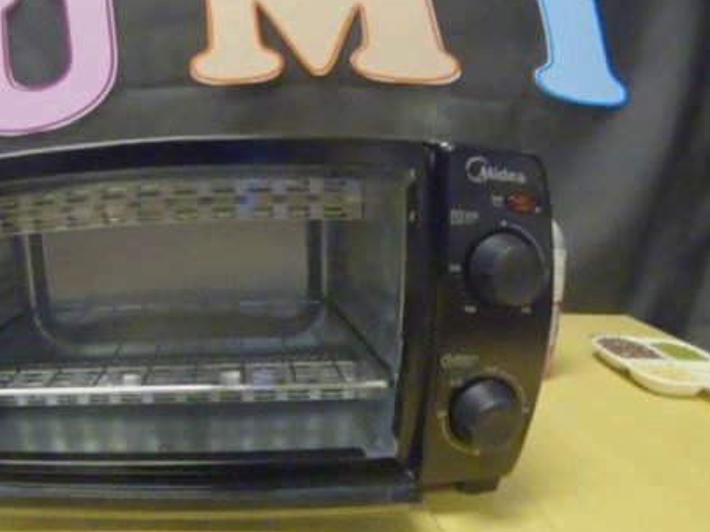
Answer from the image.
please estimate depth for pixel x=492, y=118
0.747 m

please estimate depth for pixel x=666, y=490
0.311 m

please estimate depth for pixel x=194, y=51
0.677 m

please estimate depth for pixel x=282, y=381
0.267 m

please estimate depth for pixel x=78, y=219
0.279 m

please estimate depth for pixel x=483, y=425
0.261 m

